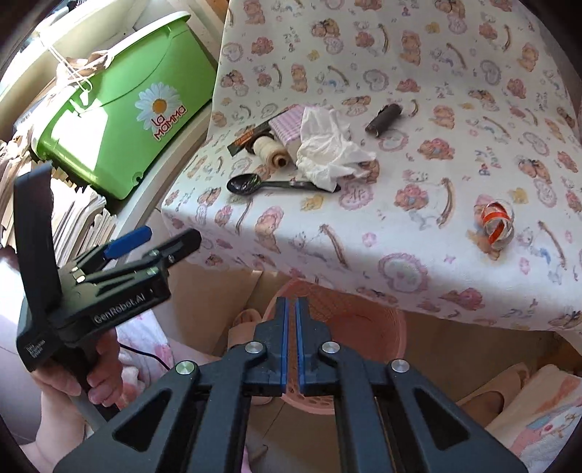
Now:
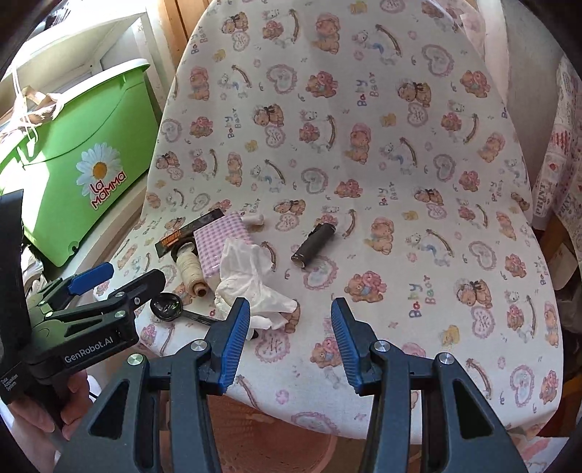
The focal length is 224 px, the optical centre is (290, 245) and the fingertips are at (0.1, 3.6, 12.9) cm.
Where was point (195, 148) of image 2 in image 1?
[258, 64]
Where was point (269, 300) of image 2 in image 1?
[350, 148]
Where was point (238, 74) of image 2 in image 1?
out of view
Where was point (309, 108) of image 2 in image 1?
[360, 19]
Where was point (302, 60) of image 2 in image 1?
out of view
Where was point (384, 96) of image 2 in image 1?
[424, 8]
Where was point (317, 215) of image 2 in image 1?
[382, 103]
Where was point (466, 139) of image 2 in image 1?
[504, 47]
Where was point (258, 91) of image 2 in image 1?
[311, 10]
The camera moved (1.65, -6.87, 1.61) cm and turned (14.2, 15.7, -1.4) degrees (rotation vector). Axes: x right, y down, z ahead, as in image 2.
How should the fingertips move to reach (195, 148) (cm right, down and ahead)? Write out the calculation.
In image 1: (258, 64)
Lens distortion: too large to triangulate
Depth by eye ~ 27.0 cm
Right of the camera ~ -13.3 cm
Down from the camera ~ -13.5 cm
From the fingertips = (right, down, depth) - fingertips = (-13.3, -13.5, 27.0) - (0.1, 3.6, 12.9) = (-13.4, -17.1, 14.1) cm
Would closing now pinch that exact spot? no
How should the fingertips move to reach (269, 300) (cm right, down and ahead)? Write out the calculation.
In image 1: (350, 148)
Lens distortion: too large to triangulate
Depth by eye ~ 15.1 cm
Right of the camera = (x - centre x) * depth / focal length = (269 - 290) * 15.1 / 224 = -1.4 cm
Down from the camera = (y - centre y) * depth / focal length = (300 - 245) * 15.1 / 224 = 3.7 cm
From the fingertips = (right, down, depth) - fingertips = (-1.4, 3.7, 15.1) - (0.1, 3.6, 12.9) = (-1.5, 0.1, 2.2) cm
Would closing now pinch that exact spot? no
